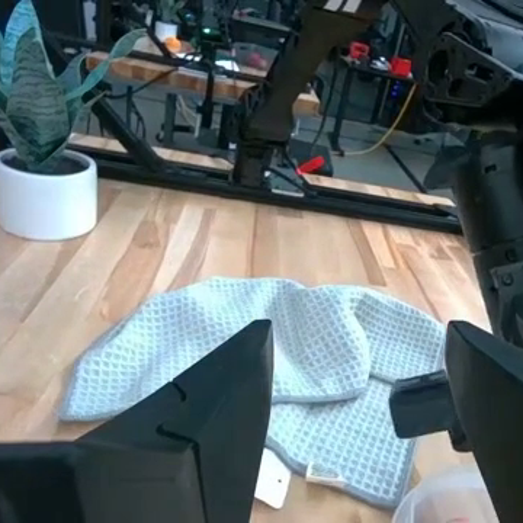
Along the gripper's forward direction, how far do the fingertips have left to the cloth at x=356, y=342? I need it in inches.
10.7 inches.
